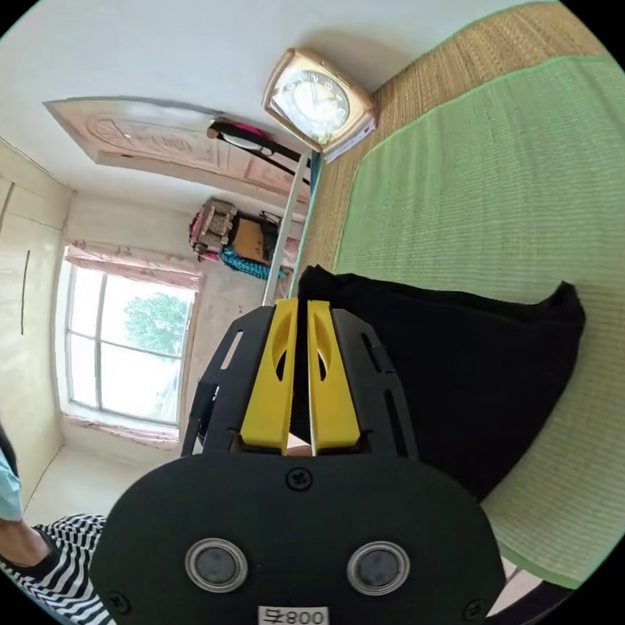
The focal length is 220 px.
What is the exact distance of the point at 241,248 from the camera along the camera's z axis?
85.82 inches

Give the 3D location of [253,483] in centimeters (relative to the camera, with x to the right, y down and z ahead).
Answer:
(-1.3, 4.1, 4.3)

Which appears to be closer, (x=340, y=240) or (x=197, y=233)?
(x=340, y=240)

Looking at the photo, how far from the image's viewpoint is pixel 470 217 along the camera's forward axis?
0.294 meters

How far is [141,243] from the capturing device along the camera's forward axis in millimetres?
2216

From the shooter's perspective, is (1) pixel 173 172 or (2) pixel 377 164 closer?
(2) pixel 377 164

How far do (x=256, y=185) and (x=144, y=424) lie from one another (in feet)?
12.361

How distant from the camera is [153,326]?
8.522 ft

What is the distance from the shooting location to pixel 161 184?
1610 millimetres

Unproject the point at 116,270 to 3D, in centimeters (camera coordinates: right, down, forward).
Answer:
(-246.7, -52.5, 213.6)

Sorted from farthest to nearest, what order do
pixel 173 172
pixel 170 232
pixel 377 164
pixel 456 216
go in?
pixel 170 232
pixel 173 172
pixel 377 164
pixel 456 216

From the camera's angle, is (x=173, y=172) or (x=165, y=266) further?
(x=165, y=266)

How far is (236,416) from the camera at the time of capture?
0.064 meters

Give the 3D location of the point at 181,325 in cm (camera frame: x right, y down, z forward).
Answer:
(-178.0, 18.3, 272.8)

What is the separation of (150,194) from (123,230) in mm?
683

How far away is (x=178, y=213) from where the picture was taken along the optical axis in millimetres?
2334

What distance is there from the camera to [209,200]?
185.6 cm

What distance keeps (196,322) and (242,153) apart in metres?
2.172

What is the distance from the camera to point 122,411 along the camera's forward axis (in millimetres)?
2592

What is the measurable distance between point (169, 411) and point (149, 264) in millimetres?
2258

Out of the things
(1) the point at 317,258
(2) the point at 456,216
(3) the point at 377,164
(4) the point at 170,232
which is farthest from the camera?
(4) the point at 170,232

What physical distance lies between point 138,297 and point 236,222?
173.7 centimetres

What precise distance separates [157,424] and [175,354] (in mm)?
1346
